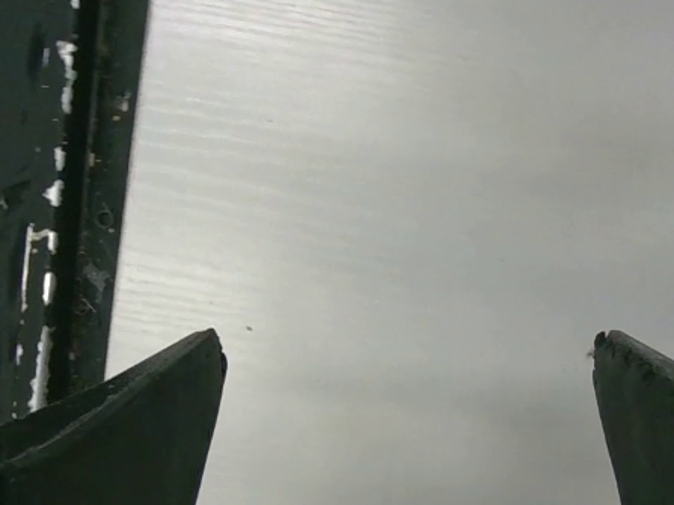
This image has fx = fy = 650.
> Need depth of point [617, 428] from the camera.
12.6 centimeters
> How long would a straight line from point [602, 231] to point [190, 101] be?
15.7 centimeters
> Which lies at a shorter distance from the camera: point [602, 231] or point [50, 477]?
point [50, 477]
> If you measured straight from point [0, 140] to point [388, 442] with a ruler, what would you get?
17.6 centimeters
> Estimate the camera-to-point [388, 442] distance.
24.5 centimeters
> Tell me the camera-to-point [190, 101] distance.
23.9 centimeters
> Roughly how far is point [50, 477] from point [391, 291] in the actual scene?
16.8 centimeters
